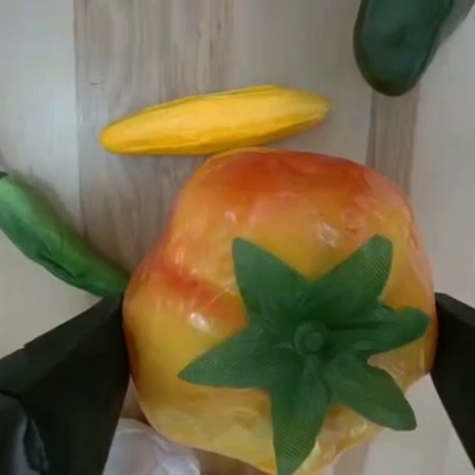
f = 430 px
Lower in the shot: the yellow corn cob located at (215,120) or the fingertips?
In the shot, the fingertips appear lower than the yellow corn cob located at (215,120).
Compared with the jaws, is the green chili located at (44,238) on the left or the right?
I'm going with left.
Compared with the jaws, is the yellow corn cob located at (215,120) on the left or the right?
I'm going with left.
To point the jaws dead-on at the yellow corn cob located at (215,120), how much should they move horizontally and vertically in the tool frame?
It's 17 millimeters to the left and 47 millimeters up in the gripper's frame.
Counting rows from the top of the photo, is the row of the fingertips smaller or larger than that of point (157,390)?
The row number is smaller for the fingertips.
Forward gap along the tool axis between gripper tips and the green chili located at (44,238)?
20 millimeters from the fingertips.
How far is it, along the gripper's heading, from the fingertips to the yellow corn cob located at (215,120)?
26 millimeters.
